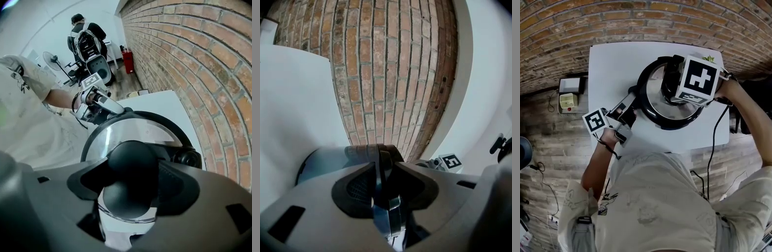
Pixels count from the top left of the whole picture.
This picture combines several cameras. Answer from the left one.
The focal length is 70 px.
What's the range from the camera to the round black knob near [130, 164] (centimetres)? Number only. 9.2
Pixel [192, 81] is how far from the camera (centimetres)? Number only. 23.5
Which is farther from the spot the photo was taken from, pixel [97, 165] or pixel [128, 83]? pixel [128, 83]
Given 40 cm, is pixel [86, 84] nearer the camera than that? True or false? true
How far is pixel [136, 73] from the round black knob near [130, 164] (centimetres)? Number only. 173.6
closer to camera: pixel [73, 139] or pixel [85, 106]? pixel [85, 106]
